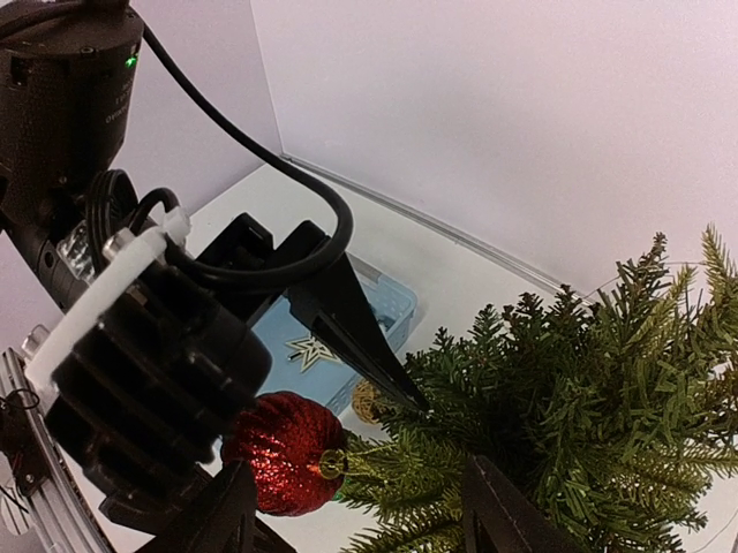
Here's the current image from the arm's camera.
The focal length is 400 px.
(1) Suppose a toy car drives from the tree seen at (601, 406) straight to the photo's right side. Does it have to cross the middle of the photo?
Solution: no
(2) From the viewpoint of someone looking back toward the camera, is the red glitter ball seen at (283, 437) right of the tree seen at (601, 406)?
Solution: yes
